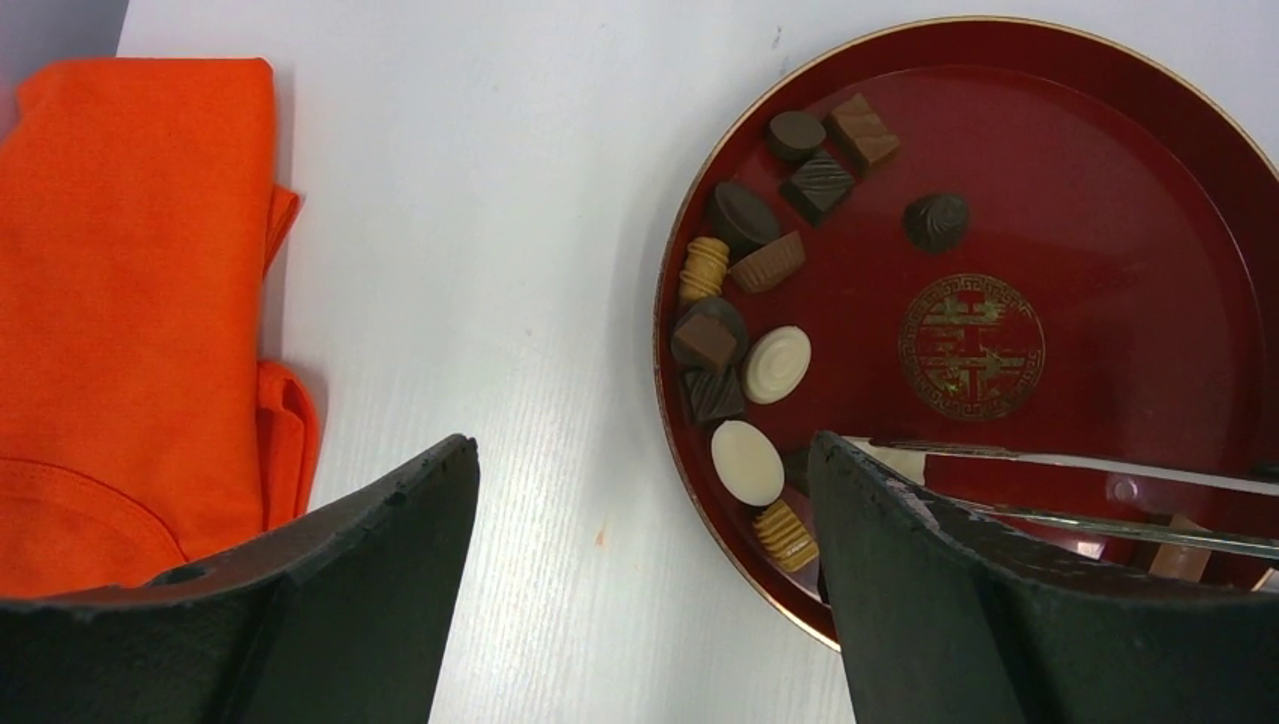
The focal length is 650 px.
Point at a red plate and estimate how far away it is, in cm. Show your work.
Location: (1116, 184)
Opposite edges: (861, 40), (1029, 448)
Span in the image = sqrt((1029 - 861)^2 + (448 - 40)^2) = 441 px
True span: about 20.7 cm
Depth = focal length * true span / span in the image = 650 * 20.7 / 441 = 30.5 cm
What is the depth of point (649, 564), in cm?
30.3
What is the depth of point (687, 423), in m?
0.30
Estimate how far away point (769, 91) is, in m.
0.30
